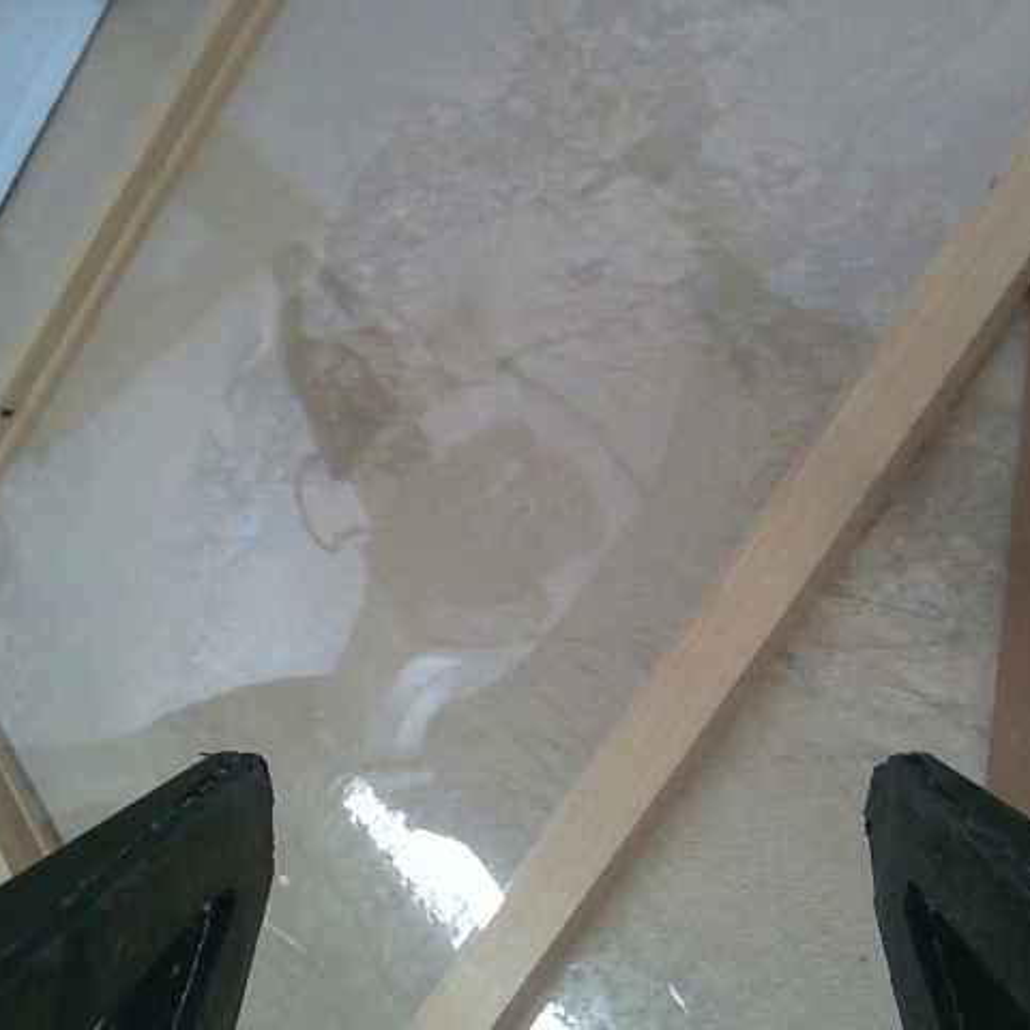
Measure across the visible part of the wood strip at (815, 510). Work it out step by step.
Real size ≈ 1.9 cm
Edge pixels: (780, 486), (854, 538)
Size in the image = √((854 − 780)² + (538 − 486)²) = 90 px
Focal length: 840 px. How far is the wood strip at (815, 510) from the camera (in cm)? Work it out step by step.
Distance = focal length × real size ÷ size in the image = 840 × 1.9 ÷ 90 = 17.7 cm
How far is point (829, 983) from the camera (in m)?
0.17
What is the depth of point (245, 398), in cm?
29.9
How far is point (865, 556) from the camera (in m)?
0.19
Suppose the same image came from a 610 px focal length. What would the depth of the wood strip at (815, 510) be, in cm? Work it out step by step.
Distance = focal length × real size ÷ size in the image = 610 × 1.9 ÷ 90 = 12.9 cm
